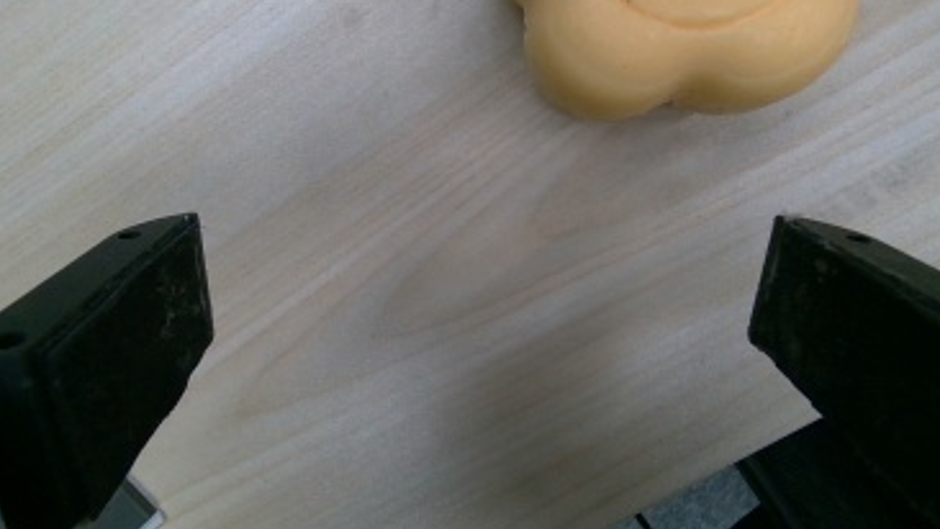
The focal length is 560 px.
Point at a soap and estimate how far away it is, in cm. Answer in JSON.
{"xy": [689, 16], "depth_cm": 8.4}
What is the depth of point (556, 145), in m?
0.126
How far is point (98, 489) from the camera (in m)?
0.065
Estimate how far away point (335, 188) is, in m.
0.131
